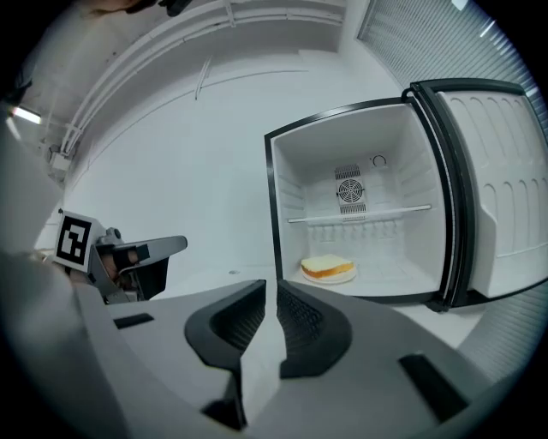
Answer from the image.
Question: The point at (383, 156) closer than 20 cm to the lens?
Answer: No

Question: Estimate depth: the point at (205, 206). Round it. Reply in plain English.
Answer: The camera is 70 cm from the point at (205, 206).

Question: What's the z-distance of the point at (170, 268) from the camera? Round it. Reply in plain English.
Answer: About 70 cm from the camera.

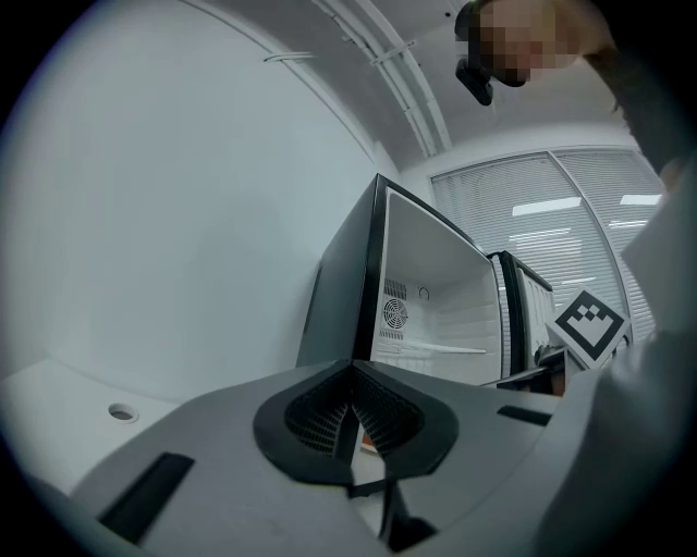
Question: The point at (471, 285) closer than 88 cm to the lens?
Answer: Yes

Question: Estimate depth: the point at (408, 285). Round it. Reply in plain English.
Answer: The camera is 50 cm from the point at (408, 285).

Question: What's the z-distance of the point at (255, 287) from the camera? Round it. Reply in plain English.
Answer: About 38 cm from the camera.

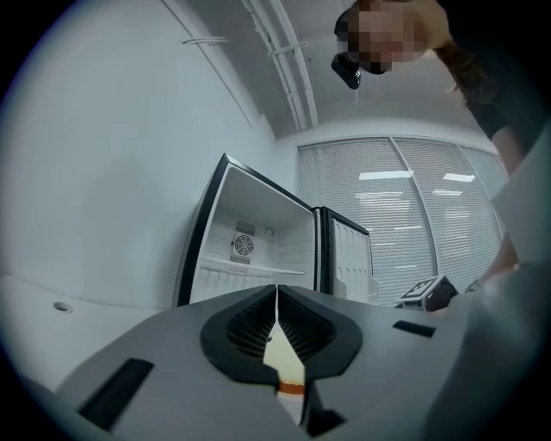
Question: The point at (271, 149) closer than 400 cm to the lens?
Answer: Yes

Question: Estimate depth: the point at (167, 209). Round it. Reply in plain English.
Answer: The camera is 43 cm from the point at (167, 209).

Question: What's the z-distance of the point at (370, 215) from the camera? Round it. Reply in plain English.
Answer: About 94 cm from the camera.

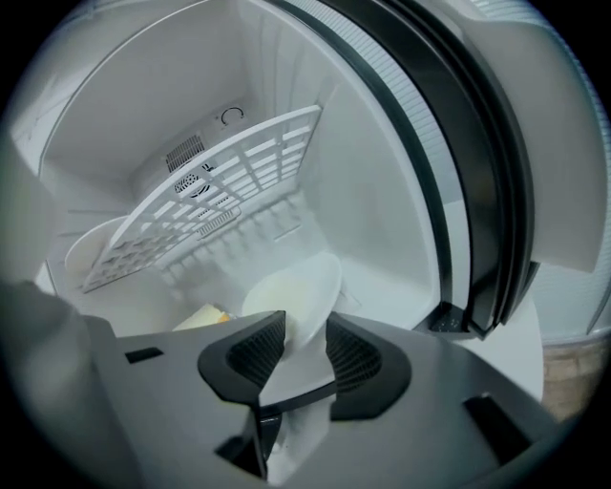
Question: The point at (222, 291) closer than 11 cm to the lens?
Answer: No

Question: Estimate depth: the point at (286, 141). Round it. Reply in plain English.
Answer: The camera is 12 cm from the point at (286, 141).

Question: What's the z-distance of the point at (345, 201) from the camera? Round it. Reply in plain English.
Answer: About 14 cm from the camera.

